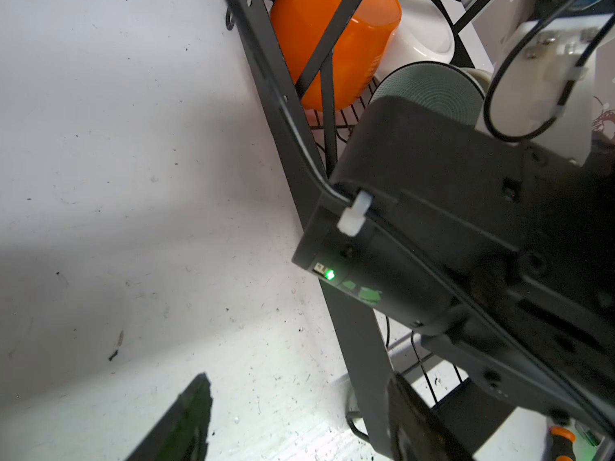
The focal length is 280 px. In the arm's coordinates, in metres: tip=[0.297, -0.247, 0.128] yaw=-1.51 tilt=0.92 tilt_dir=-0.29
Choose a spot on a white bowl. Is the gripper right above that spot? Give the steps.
White bowl: pixel (422, 38)
Spot straight below the gripper: (225, 366)
Offset right in the picture ≈ 0.164 m
Offset up in the picture ≈ 0.295 m
Picture right, in the arm's axes = (cos(yaw), sin(yaw)) = (cos(-1.51), sin(-1.51)) = (0.061, -0.998)
Picture up, in the arm's axes = (-sin(yaw), cos(yaw)) = (0.998, 0.061)
Move = offset right × picture right + offset up × picture up = 0.164 × (0.061, -0.998) + 0.295 × (0.998, 0.061) = (0.304, -0.146) m
Target = tip + move = (0.297, -0.247) + (0.304, -0.146) = (0.601, -0.393) m
Length of the move = √(0.304² + (-0.146)²) = 0.337 m
Lined up (within 0.02 m)? 0.337 ≥ 0.02, so no
